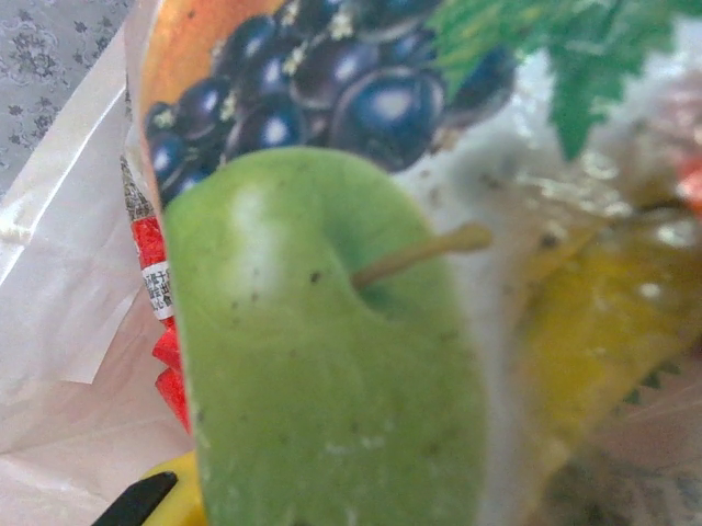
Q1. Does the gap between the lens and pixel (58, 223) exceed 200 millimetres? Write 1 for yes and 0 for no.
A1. 0

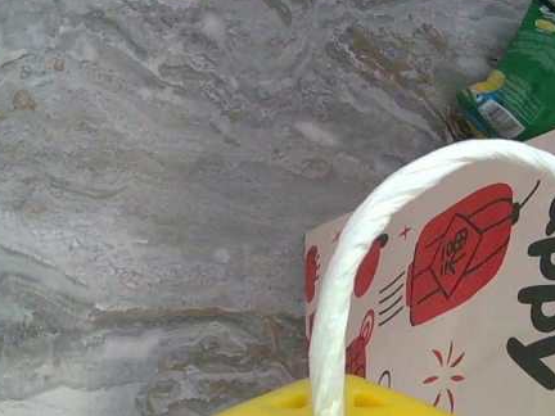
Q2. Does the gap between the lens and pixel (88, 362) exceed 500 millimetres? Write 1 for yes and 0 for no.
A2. 0

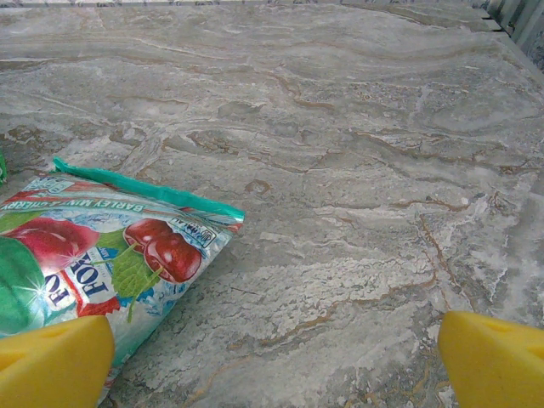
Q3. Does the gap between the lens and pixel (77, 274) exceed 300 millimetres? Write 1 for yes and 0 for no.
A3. 0

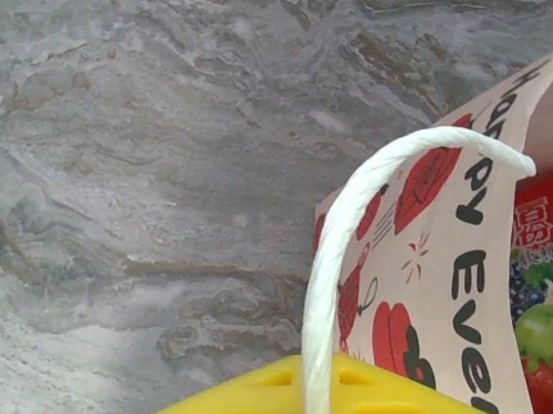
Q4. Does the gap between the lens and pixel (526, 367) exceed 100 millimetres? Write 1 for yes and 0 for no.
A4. 1

